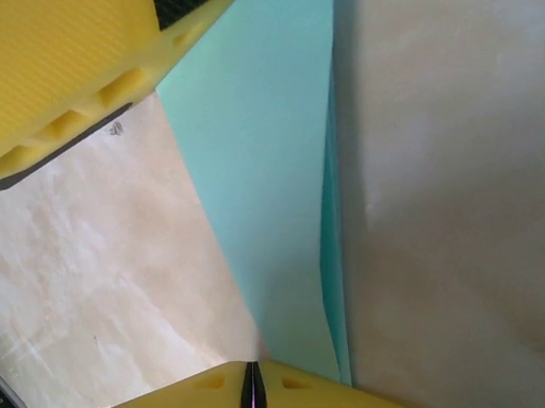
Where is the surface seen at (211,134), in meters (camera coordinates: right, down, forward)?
(-0.012, -0.014, 0.082)

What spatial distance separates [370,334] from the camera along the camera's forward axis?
0.073 m

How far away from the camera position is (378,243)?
67 millimetres

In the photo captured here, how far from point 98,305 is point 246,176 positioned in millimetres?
86

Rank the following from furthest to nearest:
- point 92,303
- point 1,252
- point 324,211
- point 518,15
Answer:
point 1,252
point 92,303
point 324,211
point 518,15

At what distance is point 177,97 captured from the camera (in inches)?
3.32

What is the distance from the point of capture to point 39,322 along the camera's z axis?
0.577 feet

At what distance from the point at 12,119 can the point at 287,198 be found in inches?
1.82

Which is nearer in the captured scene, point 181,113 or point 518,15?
point 518,15

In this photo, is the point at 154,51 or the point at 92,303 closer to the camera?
the point at 154,51

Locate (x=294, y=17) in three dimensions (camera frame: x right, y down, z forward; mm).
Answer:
(3, -28, 65)

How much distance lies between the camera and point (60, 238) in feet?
0.456

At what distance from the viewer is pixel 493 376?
62 mm

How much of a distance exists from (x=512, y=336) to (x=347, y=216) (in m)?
0.029

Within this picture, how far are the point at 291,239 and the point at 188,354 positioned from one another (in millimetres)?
53

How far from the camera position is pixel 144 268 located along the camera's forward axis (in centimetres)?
11.1

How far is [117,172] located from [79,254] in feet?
0.142

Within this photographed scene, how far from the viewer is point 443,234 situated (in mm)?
61

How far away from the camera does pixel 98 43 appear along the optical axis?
62 millimetres

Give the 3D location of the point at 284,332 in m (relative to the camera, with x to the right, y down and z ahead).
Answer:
(0.002, 0.026, 0.084)

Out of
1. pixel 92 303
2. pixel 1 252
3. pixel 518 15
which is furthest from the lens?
pixel 1 252

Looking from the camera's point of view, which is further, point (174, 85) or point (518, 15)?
point (174, 85)

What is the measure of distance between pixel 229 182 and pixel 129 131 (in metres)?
0.033
